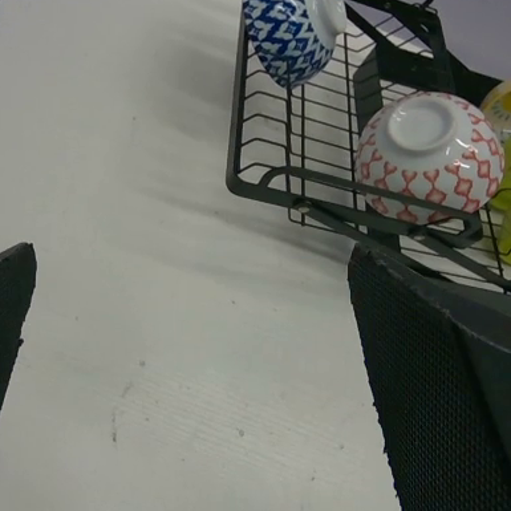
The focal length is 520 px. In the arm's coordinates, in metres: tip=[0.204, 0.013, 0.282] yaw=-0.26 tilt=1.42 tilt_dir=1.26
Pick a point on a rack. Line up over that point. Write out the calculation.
Rack: pixel (290, 169)
Going straight down, the gripper lands at: (89, 428)
Error right in the picture ~ 0.101 m
Error up in the picture ~ 0.144 m
Picture right, in the arm's axes = (cos(yaw), sin(yaw)) = (cos(-0.26), sin(-0.26)) = (0.966, -0.257)
Picture up, in the arm's axes = (-sin(yaw), cos(yaw)) = (0.257, 0.966)
Move = error right * picture right + error up * picture up = 0.101 * (0.966, -0.257) + 0.144 * (0.257, 0.966) = (0.135, 0.113) m
Target = tip + move = (0.204, 0.013) + (0.135, 0.113) = (0.339, 0.126) m
Distance to move = sqrt(0.135**2 + 0.113**2) = 0.176 m
Lined up before the move (within 0.02 m)? 0.176 >= 0.02, so no
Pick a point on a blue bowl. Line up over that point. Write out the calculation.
Blue bowl: pixel (295, 19)
Going straight down, the gripper lands at: (89, 428)
Error right in the picture ~ 0.111 m
Error up in the picture ~ 0.279 m
Picture right, in the arm's axes = (cos(yaw), sin(yaw)) = (cos(-0.26), sin(-0.26)) = (0.966, -0.257)
Picture up, in the arm's axes = (-sin(yaw), cos(yaw)) = (0.257, 0.966)
Move = error right * picture right + error up * picture up = 0.111 * (0.966, -0.257) + 0.279 * (0.257, 0.966) = (0.179, 0.241) m
Target = tip + move = (0.204, 0.013) + (0.179, 0.241) = (0.383, 0.254) m
Distance to move = sqrt(0.179**2 + 0.241**2) = 0.300 m
Lined up before the move (within 0.02 m)? 0.300 >= 0.02, so no
